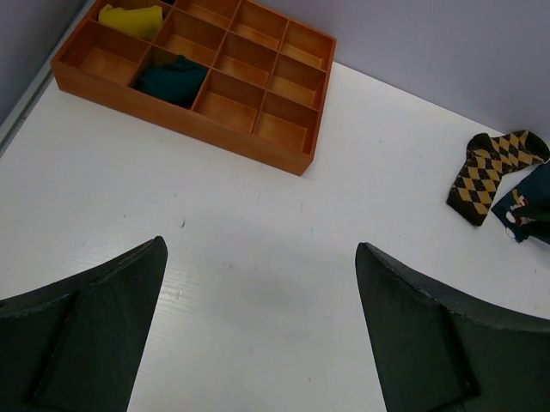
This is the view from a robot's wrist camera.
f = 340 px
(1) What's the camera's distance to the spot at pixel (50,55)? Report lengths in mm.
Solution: 487 mm
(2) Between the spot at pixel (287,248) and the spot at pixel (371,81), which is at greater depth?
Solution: the spot at pixel (371,81)
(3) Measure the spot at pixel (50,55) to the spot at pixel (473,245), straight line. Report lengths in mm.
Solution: 723 mm
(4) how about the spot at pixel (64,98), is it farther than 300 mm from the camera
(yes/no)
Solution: yes
